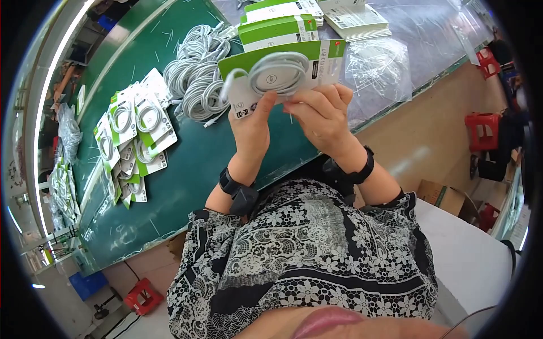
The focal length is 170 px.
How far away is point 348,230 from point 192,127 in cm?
43.5

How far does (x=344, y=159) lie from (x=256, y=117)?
15.4 cm

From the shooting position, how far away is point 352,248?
0.654ft

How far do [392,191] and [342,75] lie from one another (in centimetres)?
28.9

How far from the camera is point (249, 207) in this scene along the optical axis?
27.7 cm

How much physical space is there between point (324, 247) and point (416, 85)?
1.619ft

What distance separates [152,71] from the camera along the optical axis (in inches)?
16.48

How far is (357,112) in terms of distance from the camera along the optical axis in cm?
36.3

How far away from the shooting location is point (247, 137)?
0.260 metres

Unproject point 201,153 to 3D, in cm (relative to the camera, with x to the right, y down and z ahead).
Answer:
(-18.3, -3.3, 43.8)

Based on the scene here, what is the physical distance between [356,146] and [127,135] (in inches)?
22.38

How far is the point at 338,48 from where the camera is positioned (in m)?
0.195

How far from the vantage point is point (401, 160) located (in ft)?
6.643

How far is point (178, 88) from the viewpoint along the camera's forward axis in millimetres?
341

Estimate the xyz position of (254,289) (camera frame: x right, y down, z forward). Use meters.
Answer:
(-0.020, 0.158, 0.179)

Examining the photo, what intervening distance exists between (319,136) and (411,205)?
25.2cm

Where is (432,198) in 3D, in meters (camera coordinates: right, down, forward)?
(1.266, 0.255, 0.883)

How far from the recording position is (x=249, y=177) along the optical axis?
0.304m
